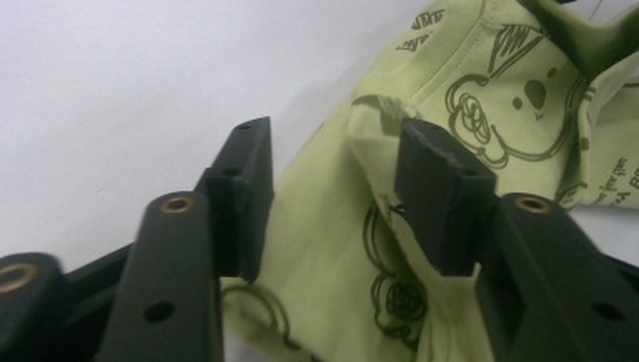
Question: Which of the spot at (172, 130) and the spot at (571, 263) is the camera farther from?
Answer: I think the spot at (172, 130).

Question: I want to know how far the spot at (463, 35) is from the camera. (Unit: centimeters)
Answer: 16.9 centimeters from the camera.

Question: how far away is the spot at (501, 253) from the camera in this shot
(Unit: centimeters)
Answer: It's roughly 7.6 centimeters from the lens.

Question: Pick the nearer of the spot at (187, 168) and the spot at (599, 273).
Answer: The spot at (599, 273) is nearer the lens.

Question: Please report the distance between the lens and the spot at (115, 39). (Unit: centimeters)
Answer: 19.6 centimeters or so.

